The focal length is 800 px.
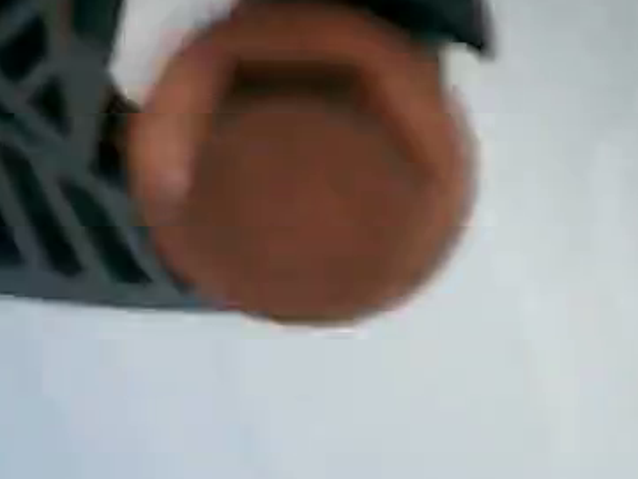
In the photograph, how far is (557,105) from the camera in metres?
0.228

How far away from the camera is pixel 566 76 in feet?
0.749

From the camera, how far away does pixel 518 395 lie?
0.220m

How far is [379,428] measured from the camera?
21.7 cm

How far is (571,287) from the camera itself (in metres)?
0.224

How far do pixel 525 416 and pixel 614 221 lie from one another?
6.2 cm

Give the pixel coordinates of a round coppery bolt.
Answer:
(303, 168)

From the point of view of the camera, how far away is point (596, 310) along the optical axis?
0.733 feet

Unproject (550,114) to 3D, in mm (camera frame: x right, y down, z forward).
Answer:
(67, -36, 227)

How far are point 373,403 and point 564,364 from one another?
0.183ft

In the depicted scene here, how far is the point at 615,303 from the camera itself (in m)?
0.224

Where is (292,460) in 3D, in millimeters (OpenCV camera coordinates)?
(-7, 60, 215)

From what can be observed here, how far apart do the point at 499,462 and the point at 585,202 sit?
0.257ft

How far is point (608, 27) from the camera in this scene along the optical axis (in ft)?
0.753
